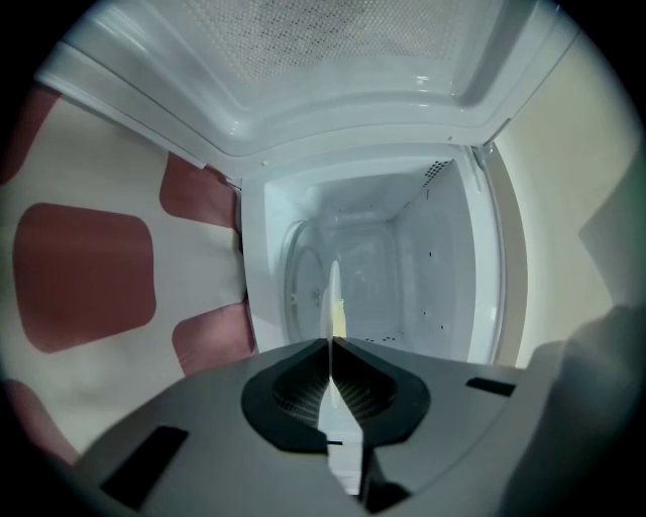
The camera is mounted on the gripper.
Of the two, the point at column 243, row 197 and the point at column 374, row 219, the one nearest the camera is the point at column 243, row 197.
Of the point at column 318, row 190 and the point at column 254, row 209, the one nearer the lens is the point at column 254, row 209.
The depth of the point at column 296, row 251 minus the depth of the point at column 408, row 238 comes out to -79 millimetres.
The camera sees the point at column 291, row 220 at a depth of 179 millimetres.
